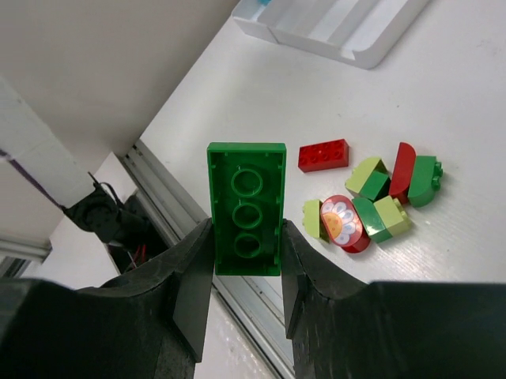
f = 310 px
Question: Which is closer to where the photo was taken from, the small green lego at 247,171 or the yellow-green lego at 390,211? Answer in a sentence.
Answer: From the camera's viewpoint, the closer of the small green lego at 247,171 and the yellow-green lego at 390,211 is the small green lego.

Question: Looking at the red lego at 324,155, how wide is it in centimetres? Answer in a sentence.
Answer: Side to side, the width of the red lego at 324,155 is about 3.4 cm.

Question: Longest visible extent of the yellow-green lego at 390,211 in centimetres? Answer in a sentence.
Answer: In the real world, the longest dimension of the yellow-green lego at 390,211 is about 4.1 cm.

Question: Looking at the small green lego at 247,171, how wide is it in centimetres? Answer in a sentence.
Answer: The breadth of the small green lego at 247,171 is about 3.1 cm.

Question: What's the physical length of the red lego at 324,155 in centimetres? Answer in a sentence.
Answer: Tip to tip, the red lego at 324,155 measures about 6.5 cm.

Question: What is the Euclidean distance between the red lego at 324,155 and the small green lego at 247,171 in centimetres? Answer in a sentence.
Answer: Between the red lego at 324,155 and the small green lego at 247,171, the distance is 28.4 cm.

